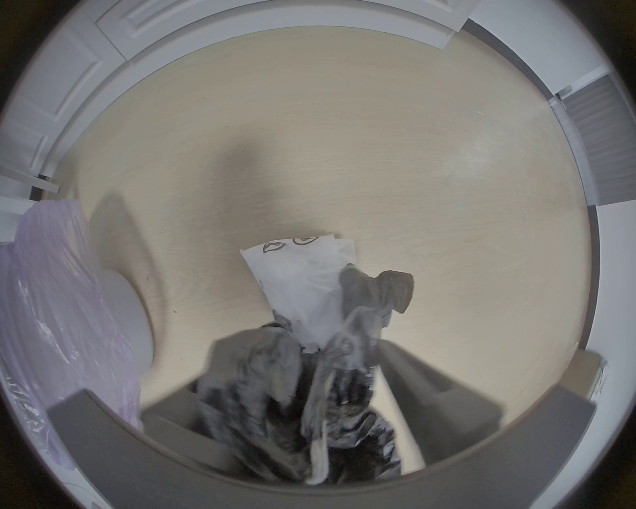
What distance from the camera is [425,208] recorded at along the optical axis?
7.78 inches

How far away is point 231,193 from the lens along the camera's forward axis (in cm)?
18.7

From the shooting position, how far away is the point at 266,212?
0.189 m

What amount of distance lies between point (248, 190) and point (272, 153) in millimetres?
54

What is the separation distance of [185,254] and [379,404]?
0.338 m

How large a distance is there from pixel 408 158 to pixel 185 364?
0.425m

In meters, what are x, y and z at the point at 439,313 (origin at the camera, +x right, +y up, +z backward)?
(0.169, -0.081, -0.199)

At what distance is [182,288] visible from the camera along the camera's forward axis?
0.184m

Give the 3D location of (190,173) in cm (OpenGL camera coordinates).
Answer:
(-17.0, 11.0, -18.5)

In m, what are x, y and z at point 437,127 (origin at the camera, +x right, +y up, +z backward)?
(0.193, 0.205, -0.201)

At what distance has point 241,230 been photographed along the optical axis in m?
0.188

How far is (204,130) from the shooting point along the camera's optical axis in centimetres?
18.5

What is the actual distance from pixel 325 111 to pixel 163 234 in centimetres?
27.7

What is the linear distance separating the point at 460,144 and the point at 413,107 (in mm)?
100

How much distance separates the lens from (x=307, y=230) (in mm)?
191

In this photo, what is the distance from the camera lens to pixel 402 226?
19.6cm

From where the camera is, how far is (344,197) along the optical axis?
0.632 feet

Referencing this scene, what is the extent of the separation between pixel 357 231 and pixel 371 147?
0.113 m
